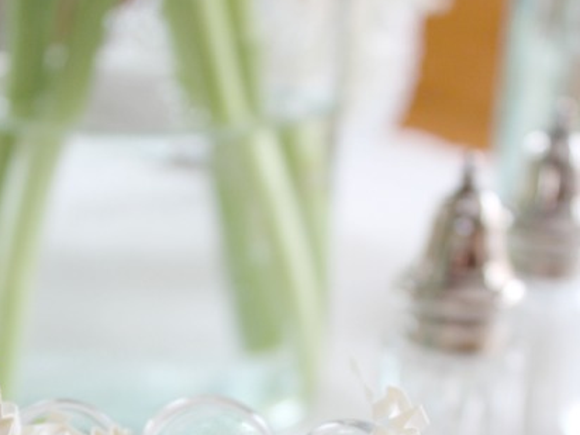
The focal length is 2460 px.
Prompt: Tell me the width of the silver shaker lid seen at (465, 270) in the real world. Use centimeters.
Response: 2.4cm.

Prompt: how long the silver shaker lid seen at (465, 270) in real life
Use centimeters.
Response: 4.4cm.

